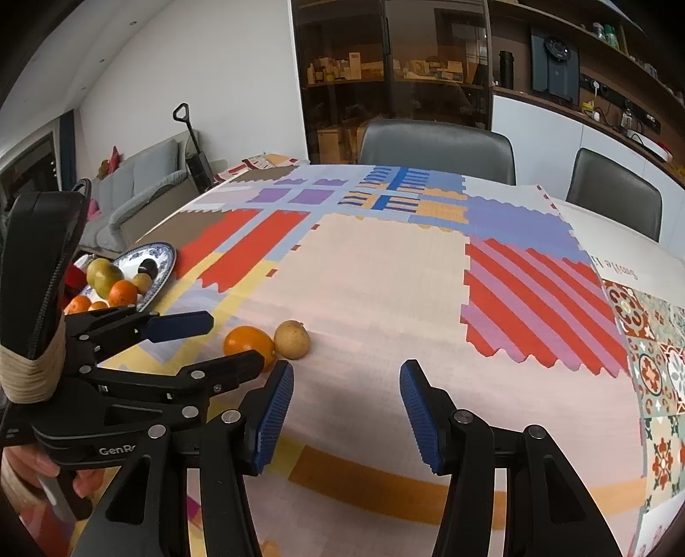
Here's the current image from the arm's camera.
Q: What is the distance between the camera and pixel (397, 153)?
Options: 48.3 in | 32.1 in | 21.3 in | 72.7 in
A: 21.3 in
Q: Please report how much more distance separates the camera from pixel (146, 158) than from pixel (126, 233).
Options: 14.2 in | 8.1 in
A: 14.2 in
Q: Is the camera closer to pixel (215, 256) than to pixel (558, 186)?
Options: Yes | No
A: Yes
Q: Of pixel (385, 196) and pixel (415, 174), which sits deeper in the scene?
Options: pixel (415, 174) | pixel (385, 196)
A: pixel (415, 174)
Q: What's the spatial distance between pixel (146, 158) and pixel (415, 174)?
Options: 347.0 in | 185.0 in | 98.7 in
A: 98.7 in
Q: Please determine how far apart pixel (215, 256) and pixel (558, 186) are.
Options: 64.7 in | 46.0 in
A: 46.0 in
